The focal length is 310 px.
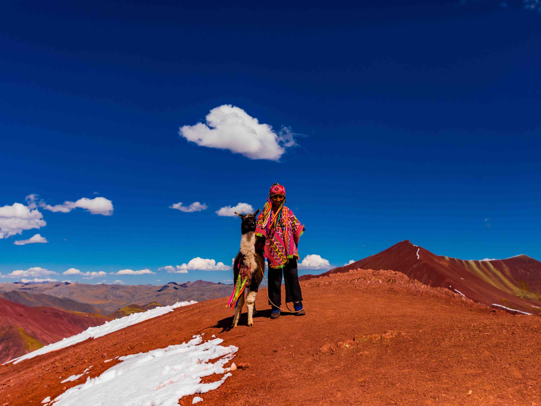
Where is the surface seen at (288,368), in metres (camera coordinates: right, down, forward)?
(0.28, 2.62, 4.88)

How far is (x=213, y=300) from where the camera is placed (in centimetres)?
1605

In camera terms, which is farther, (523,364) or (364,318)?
(364,318)

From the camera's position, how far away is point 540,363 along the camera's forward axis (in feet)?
12.7

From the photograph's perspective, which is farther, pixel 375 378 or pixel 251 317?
pixel 251 317

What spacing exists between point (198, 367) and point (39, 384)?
5993 millimetres

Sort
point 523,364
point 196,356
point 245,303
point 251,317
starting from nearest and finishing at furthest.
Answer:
1. point 523,364
2. point 196,356
3. point 251,317
4. point 245,303

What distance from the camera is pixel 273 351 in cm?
565

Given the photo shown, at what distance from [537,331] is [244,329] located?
5.44 m

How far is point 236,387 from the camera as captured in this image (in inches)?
180

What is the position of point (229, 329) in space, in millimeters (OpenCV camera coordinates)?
(-1065, 3246, 7818)

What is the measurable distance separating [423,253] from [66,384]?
2205cm

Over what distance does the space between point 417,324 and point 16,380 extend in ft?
42.3

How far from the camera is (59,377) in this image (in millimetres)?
8235

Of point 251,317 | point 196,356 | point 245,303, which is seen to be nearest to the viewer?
point 196,356

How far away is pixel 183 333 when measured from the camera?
8950mm

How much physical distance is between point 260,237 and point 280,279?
54.2 inches

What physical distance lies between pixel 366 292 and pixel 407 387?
322 inches

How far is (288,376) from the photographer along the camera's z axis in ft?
15.1

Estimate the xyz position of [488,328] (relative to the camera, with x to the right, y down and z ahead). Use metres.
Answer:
(3.60, 2.09, 5.25)

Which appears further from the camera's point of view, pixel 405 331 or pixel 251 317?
pixel 251 317

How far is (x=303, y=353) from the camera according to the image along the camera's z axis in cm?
536

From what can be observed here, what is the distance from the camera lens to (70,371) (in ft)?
28.1
